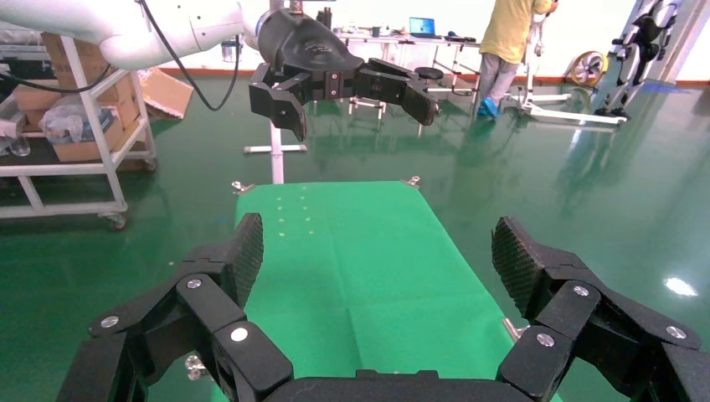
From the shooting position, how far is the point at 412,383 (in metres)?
0.072

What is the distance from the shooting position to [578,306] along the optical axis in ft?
0.314

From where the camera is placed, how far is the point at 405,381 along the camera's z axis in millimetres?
72

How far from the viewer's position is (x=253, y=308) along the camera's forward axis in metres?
0.739
